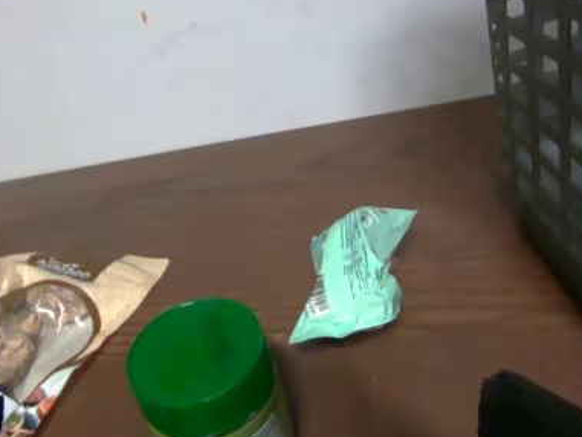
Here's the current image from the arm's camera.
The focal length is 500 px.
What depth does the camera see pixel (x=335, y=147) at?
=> around 56.3 cm
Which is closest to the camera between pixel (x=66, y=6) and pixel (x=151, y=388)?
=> pixel (x=151, y=388)
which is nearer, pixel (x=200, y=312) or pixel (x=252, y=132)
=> pixel (x=200, y=312)
